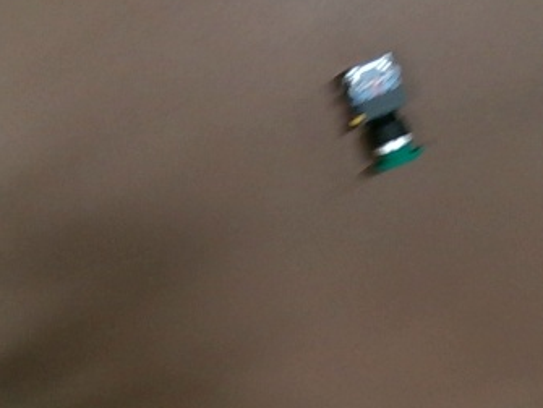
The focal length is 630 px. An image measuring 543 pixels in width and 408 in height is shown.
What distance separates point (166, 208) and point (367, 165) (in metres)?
0.156

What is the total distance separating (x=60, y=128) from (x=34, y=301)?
0.133 metres

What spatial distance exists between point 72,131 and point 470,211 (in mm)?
311

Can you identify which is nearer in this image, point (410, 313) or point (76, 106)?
point (76, 106)

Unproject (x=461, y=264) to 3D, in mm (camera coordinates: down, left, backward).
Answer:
(50, -154, -503)

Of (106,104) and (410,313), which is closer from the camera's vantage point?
(106,104)

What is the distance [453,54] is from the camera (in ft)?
1.561

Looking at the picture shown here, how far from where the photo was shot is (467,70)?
0.479 m

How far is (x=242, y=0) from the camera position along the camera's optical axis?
0.457m

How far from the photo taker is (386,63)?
447mm

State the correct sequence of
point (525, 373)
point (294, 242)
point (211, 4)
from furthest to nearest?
point (525, 373) > point (294, 242) > point (211, 4)

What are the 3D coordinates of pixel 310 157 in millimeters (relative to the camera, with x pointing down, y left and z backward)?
(-35, -30, -479)

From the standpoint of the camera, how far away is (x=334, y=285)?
1.629 ft

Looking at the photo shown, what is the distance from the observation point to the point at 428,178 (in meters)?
0.490

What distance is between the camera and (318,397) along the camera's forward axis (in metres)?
0.510

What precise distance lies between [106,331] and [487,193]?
319 mm

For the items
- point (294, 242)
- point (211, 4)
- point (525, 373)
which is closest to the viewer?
point (211, 4)

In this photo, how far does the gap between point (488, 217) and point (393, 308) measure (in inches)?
4.16

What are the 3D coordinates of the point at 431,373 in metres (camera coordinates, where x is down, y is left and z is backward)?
(0.142, -0.135, -0.516)

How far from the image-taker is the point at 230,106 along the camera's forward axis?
46.8 centimetres

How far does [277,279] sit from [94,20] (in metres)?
0.232

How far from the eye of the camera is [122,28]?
45.3 centimetres

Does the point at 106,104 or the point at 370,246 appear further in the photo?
the point at 370,246
